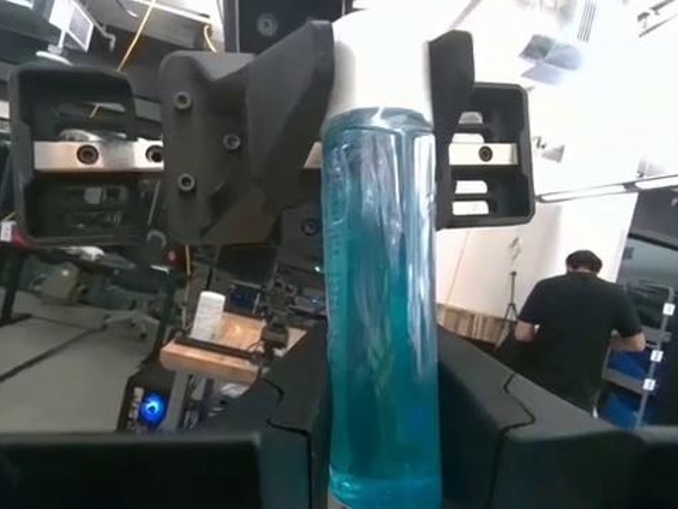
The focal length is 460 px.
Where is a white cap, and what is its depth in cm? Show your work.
Location: (382, 79)
Endpoints: (336, 66), (429, 64)
Span in the image = sqrt((429 - 336)^2 + (66 - 64)^2) = 93 px
True span: about 1.9 cm
Depth = focal length * true span / span in the image = 460 * 1.9 / 93 = 9.4 cm
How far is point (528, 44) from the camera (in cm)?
256.8
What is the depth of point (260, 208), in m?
0.134
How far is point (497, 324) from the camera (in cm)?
482.1
